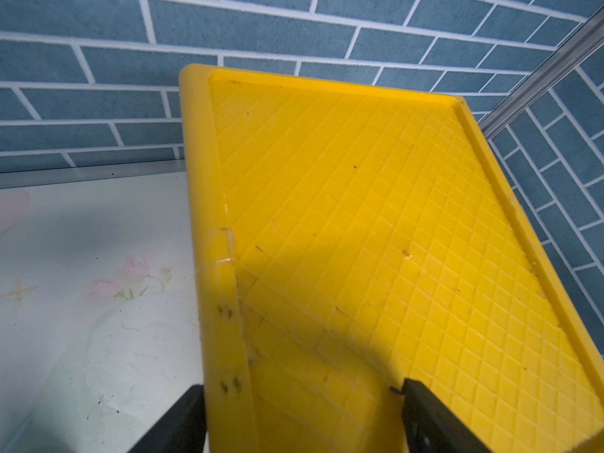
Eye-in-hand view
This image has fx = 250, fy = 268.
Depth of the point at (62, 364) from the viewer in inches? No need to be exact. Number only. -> 9
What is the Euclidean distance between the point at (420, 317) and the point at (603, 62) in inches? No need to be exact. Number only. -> 25
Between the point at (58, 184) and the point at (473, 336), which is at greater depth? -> point at (58, 184)
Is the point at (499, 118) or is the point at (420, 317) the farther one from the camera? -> point at (499, 118)
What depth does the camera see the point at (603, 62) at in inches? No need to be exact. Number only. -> 17
